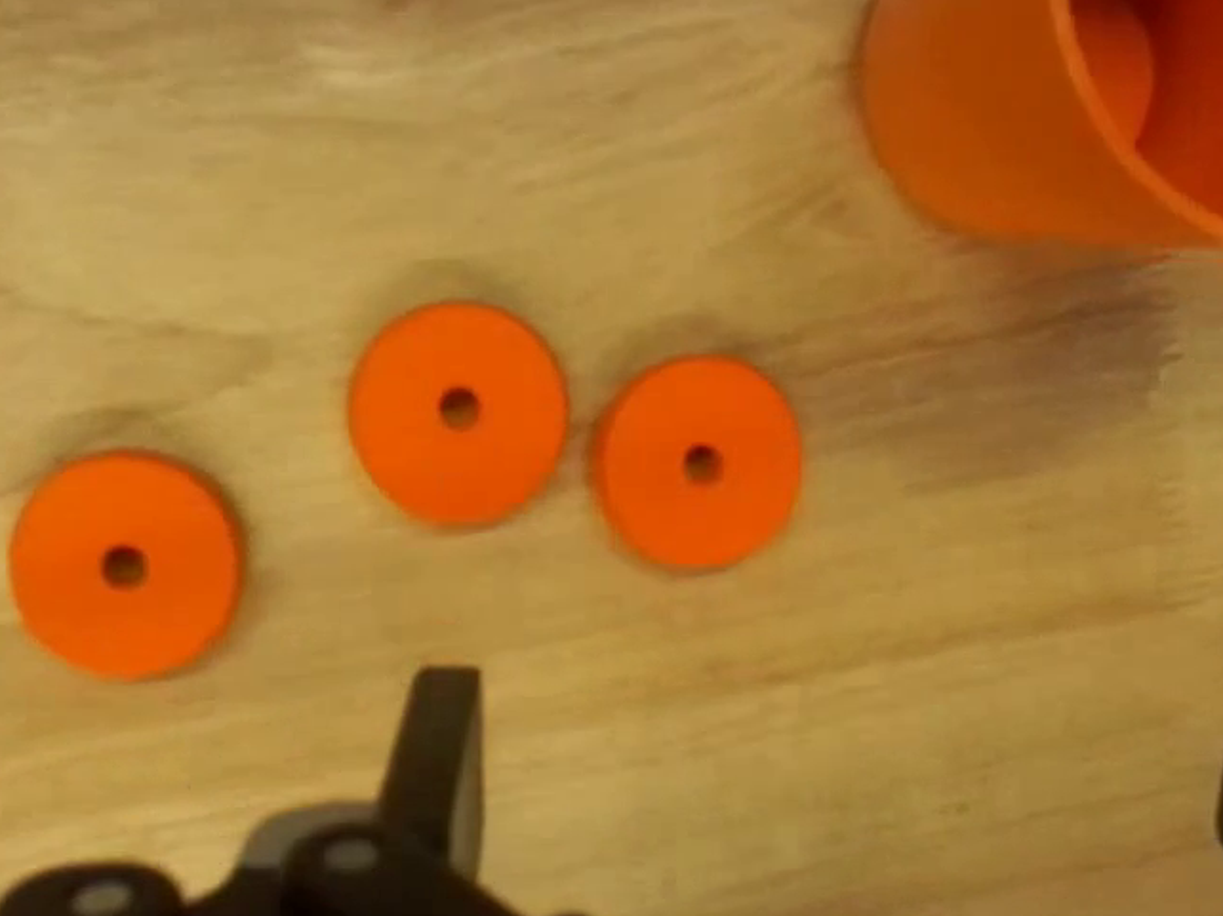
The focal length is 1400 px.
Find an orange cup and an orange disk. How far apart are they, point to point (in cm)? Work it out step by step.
Orange cup: at (1199, 56), depth ≈ 24.3 cm
Orange disk: at (122, 541), depth ≈ 22.3 cm
Offset across the image ≈ 19.9 cm
Depth offset = 24.3 − 22.3 = 2.0 cm
Distance = √(offset across the image² + depth offset²) = √(19.9² + 2.0²) = 20.0 cm
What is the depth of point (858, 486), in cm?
25.9
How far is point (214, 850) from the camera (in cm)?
24.1
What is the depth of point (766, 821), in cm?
26.3
